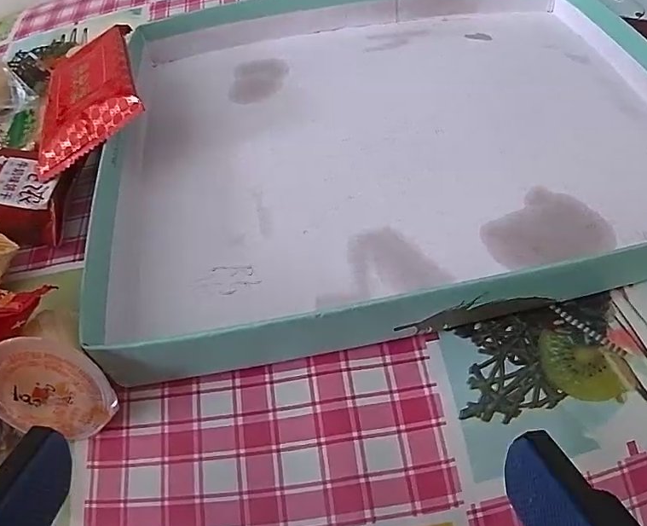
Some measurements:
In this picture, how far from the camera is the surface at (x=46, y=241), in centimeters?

It's about 21.5 centimeters away.

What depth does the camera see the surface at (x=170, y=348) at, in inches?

I'd estimate 6.2 inches.

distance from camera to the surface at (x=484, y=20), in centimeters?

It's about 31.4 centimeters away.

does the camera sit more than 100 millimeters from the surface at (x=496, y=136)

Yes

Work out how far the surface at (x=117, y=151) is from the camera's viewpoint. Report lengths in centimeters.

Roughly 23.1 centimeters.

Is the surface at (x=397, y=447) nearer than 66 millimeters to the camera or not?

No

